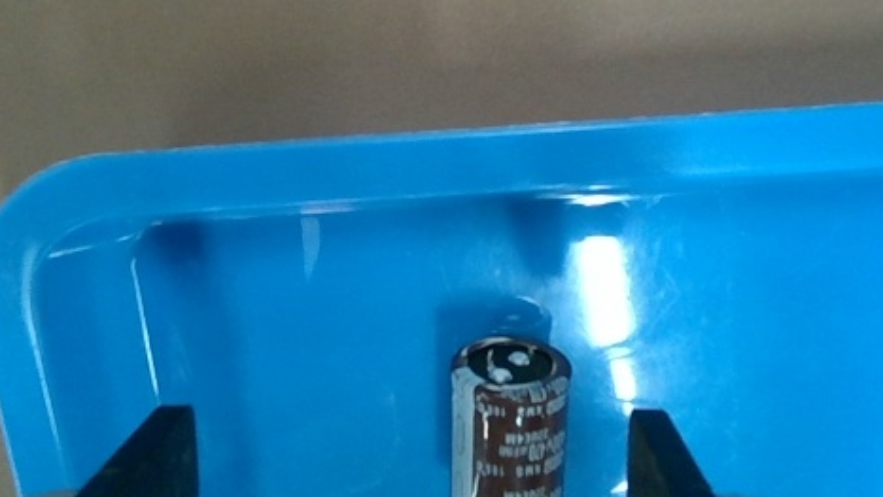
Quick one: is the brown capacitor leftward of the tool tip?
No.
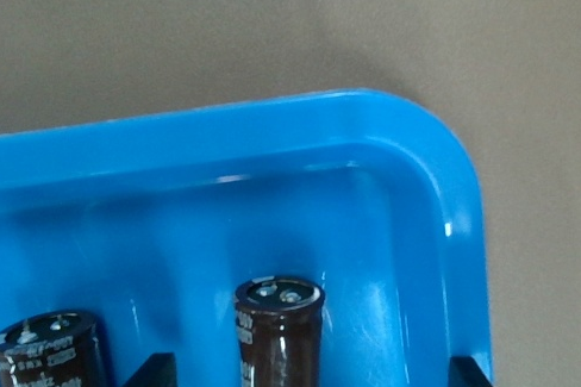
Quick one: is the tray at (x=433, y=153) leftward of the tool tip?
No.
